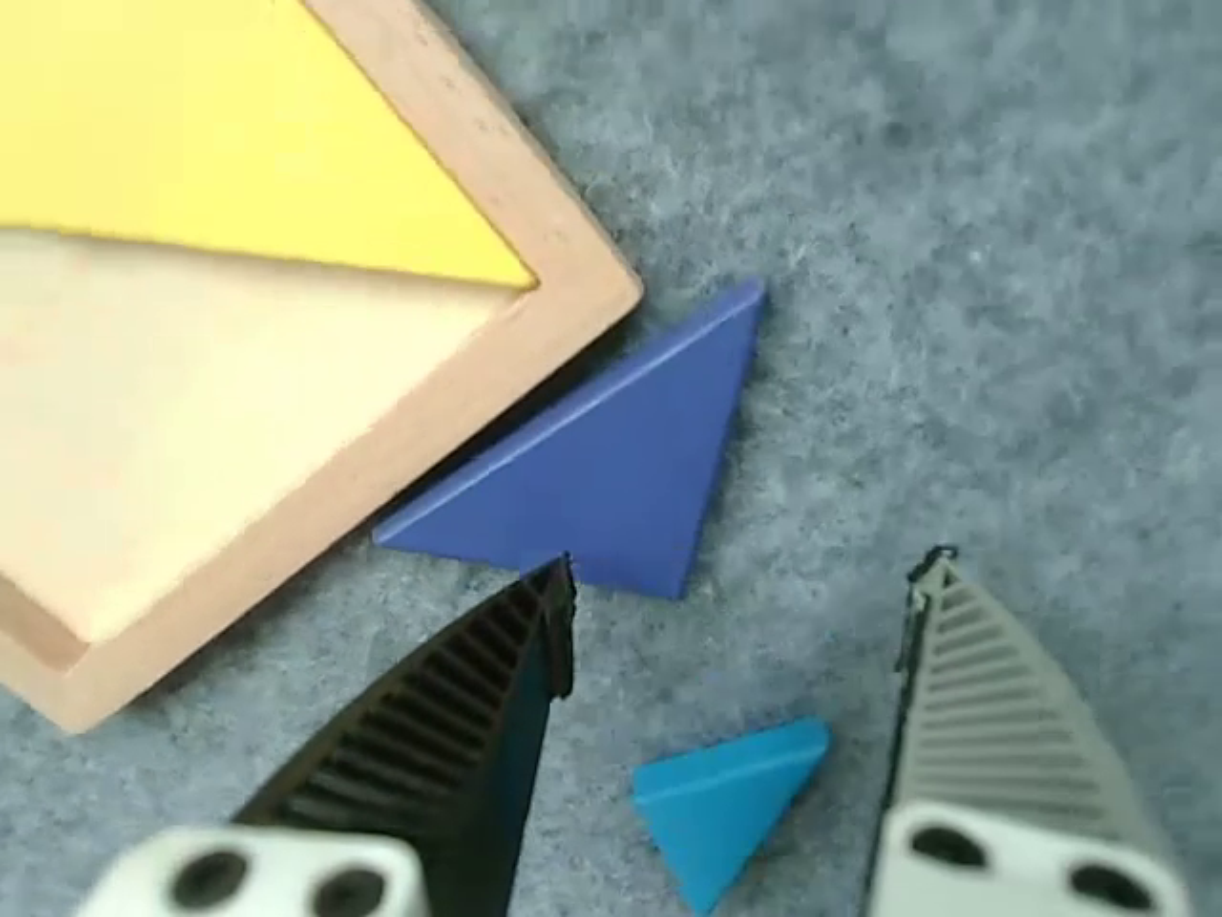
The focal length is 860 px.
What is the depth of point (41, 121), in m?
0.102
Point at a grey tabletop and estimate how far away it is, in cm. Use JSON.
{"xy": [993, 230], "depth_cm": 11.2}
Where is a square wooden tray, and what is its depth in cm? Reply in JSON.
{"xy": [583, 287], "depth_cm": 10.9}
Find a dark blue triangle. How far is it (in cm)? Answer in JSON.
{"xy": [602, 480], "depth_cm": 12.1}
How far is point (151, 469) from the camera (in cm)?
12.8
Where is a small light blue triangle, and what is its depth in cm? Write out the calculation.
Position in the image: (726, 805)
Endpoints: (678, 755), (772, 826)
Span in the image = √((772 − 678)² + (826 − 755)²) = 118 px
Actual span ≈ 2.0 cm
Distance from the camera = focal length × actual span ÷ span in the image = 860 × 2.0 ÷ 118 = 14.6 cm
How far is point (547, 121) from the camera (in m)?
0.108
